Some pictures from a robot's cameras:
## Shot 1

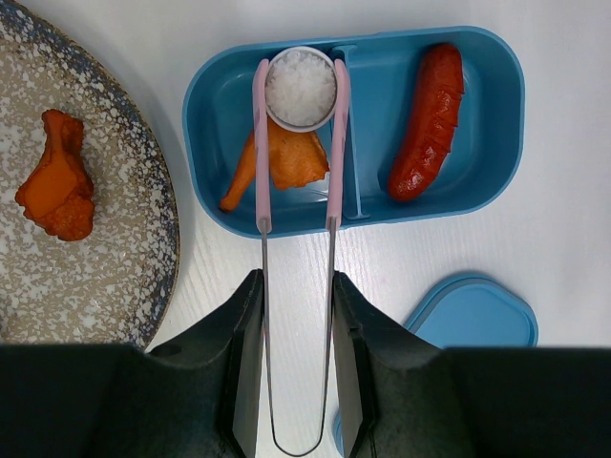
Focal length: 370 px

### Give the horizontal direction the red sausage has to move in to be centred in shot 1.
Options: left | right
left

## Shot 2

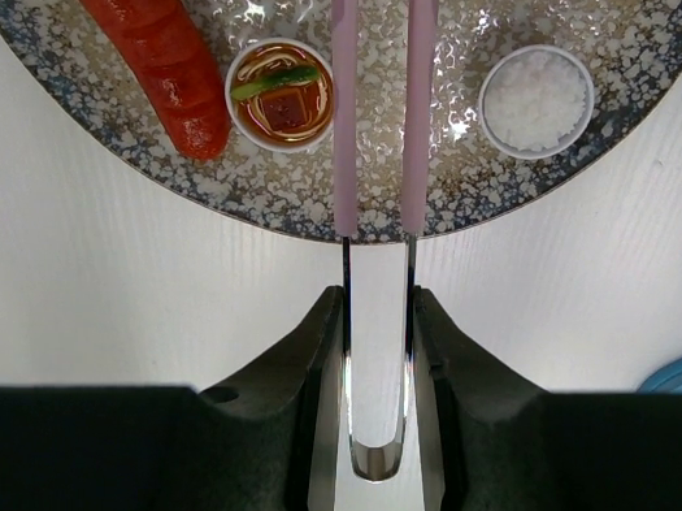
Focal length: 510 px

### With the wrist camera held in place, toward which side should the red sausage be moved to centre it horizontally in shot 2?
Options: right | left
right

